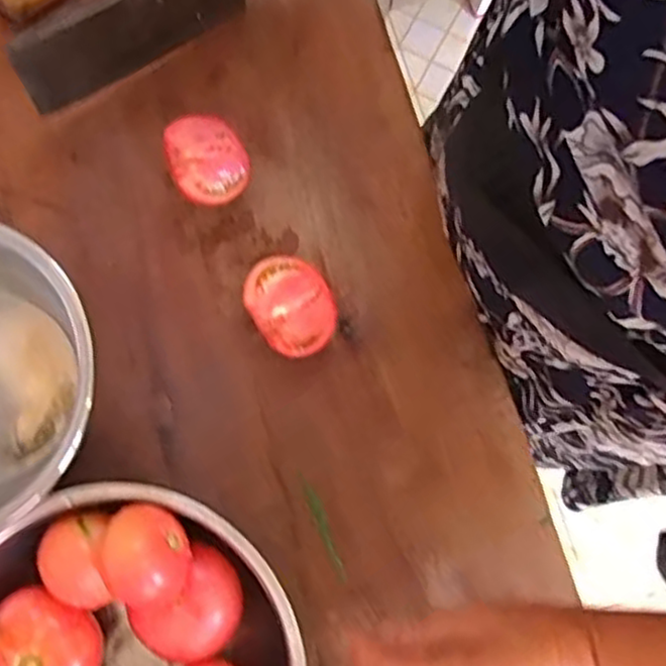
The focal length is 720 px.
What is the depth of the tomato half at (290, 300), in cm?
49.7
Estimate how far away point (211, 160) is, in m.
0.50
